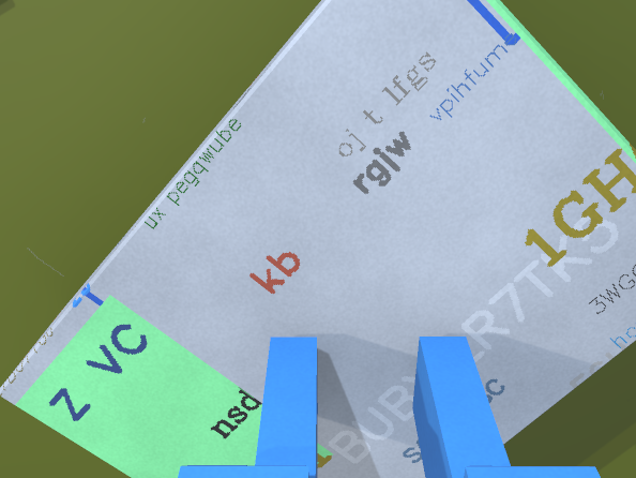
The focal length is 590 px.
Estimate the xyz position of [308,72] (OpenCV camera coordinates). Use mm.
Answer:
(-2, -32, 114)

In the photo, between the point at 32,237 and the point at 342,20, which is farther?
the point at 32,237

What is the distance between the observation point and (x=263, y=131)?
0.386 ft

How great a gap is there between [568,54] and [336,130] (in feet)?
0.254

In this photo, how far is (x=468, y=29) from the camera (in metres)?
0.111

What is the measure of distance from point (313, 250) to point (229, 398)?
44 millimetres

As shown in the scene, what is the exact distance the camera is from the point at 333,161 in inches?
4.73

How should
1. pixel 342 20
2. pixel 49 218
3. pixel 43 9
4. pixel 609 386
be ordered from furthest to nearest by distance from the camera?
1. pixel 609 386
2. pixel 49 218
3. pixel 43 9
4. pixel 342 20

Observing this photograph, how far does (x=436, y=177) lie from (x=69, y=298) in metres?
0.120

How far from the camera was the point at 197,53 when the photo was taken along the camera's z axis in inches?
6.04

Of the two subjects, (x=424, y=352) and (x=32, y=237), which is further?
(x=32, y=237)

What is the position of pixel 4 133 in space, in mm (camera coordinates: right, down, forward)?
(-86, -29, 160)

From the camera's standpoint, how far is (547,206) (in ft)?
0.409

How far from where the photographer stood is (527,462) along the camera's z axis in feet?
0.676

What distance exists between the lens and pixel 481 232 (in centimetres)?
12.6

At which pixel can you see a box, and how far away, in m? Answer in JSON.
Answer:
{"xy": [362, 251], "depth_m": 0.128}

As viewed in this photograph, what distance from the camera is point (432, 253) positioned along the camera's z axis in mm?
128

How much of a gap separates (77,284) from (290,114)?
0.099 m
